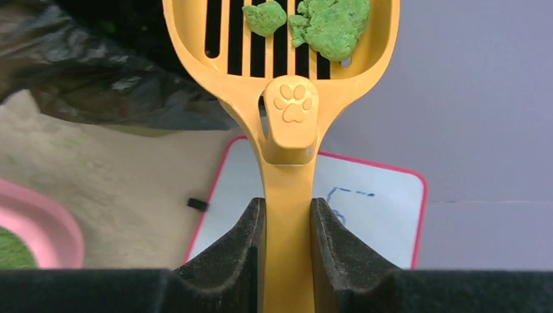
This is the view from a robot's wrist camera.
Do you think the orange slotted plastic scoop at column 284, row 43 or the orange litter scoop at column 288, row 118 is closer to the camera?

the orange litter scoop

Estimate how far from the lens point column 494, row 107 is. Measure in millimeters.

around 478 millimeters

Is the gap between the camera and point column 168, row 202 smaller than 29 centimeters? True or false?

false

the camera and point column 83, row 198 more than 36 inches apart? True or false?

false

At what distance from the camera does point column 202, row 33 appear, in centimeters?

around 16.6 centimeters

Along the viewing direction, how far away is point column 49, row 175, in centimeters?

around 44.2 centimeters

